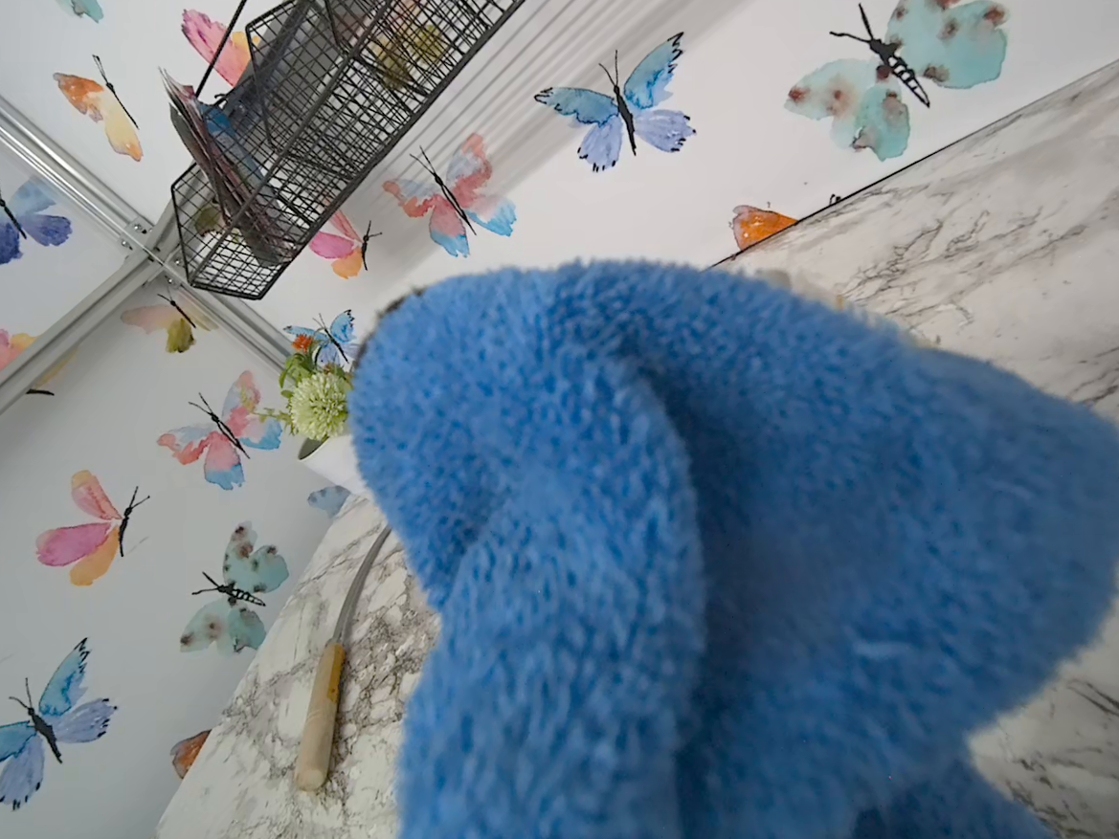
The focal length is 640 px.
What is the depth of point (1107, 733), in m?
0.200
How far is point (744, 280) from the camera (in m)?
0.075
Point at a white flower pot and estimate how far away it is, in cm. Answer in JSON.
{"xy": [334, 459], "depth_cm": 68.0}
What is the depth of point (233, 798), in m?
0.565
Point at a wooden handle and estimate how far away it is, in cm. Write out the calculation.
Pixel: (321, 715)
Edge pixels: (309, 791), (330, 642)
Apparent size = √((330 − 309)² + (791 − 642)²) = 150 px
Real size ≈ 11.7 cm
Depth = focal length × real size / apparent size = 640 × 11.7 / 150 = 49.9 cm
